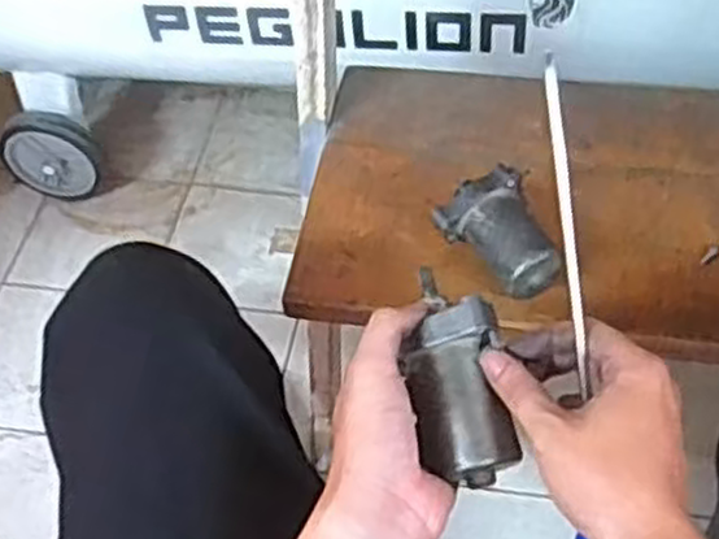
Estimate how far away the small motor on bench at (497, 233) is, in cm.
72.9
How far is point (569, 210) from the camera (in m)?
0.473
